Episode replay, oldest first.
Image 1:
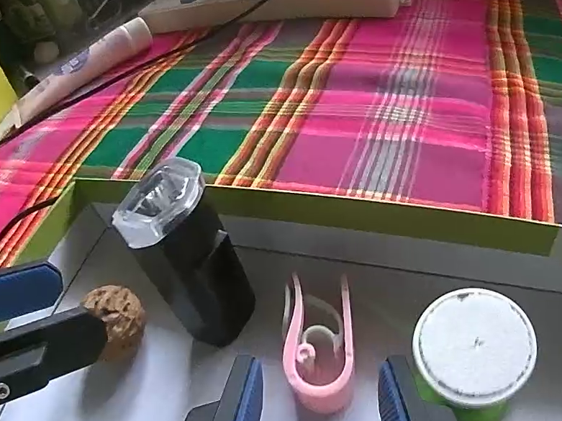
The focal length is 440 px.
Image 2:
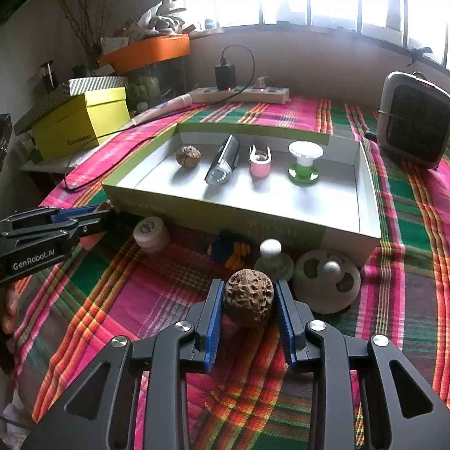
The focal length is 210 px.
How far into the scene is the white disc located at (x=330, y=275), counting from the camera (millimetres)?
118 millimeters
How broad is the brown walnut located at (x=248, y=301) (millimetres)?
27 millimeters
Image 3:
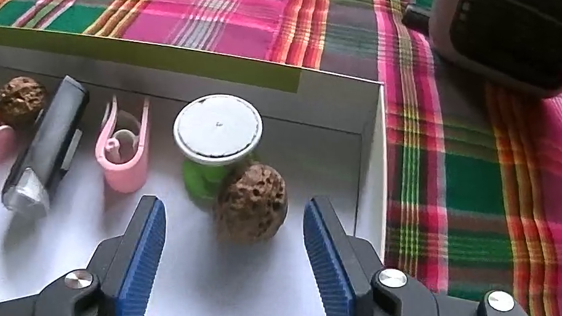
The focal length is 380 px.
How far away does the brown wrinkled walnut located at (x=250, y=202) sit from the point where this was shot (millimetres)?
130 millimeters
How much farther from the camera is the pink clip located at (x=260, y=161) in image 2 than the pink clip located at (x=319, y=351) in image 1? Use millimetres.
79 millimeters
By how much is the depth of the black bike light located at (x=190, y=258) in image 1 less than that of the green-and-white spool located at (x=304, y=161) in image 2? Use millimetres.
71 millimeters
